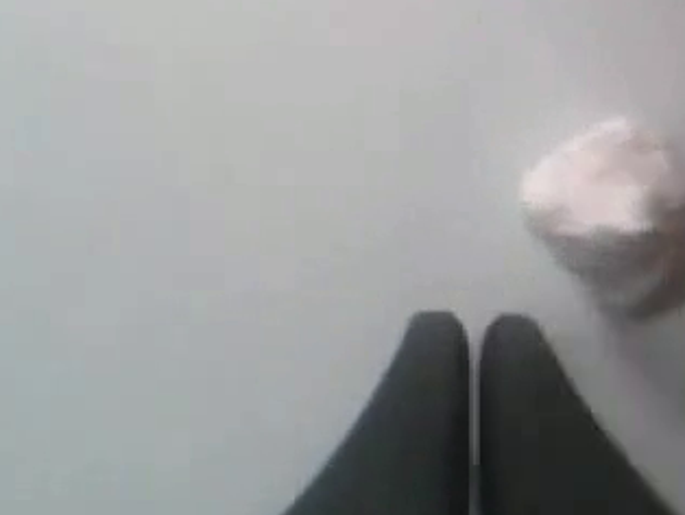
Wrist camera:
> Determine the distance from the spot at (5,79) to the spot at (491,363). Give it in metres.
Approx. 0.072 m
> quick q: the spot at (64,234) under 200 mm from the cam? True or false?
True
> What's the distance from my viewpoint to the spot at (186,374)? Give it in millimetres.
Approx. 135 mm
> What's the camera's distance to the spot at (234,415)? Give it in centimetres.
Approx. 13.4 cm
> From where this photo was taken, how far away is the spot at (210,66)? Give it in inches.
Approx. 5.3 in
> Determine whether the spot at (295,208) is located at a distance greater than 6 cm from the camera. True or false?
True
